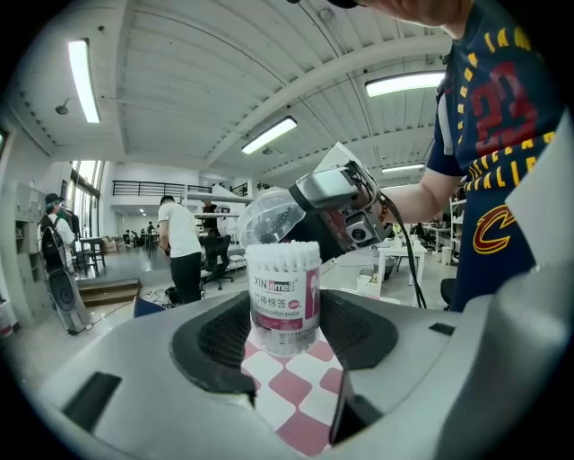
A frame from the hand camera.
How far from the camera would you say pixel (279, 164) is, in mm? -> ~3941mm
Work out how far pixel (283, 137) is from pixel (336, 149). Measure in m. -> ~2.954m
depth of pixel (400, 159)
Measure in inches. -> ~126.3in
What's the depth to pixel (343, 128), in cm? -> ~219.3cm
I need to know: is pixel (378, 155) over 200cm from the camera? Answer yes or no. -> Yes
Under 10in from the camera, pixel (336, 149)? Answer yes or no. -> Yes
